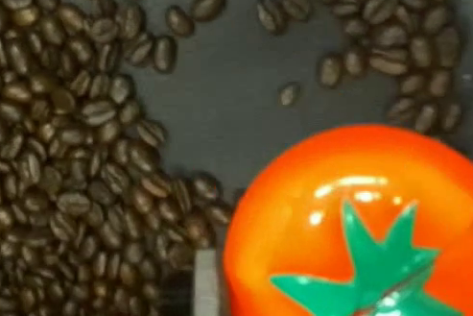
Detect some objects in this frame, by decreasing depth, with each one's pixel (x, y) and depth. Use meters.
- brown coffee bean: [164, 47]; 0.239 m
- brown coffee bean: [177, 20]; 0.235 m
- brown coffee bean: [329, 72]; 0.233 m
- brown coffee bean: [354, 59]; 0.230 m
- brown coffee bean: [421, 49]; 0.226 m

